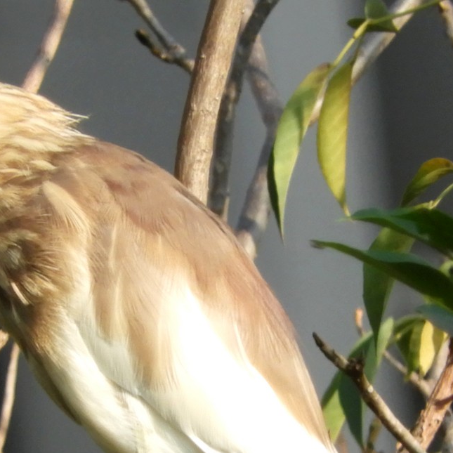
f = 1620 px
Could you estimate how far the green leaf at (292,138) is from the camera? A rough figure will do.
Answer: 65 centimeters
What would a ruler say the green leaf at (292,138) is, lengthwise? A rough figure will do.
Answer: 7 centimeters
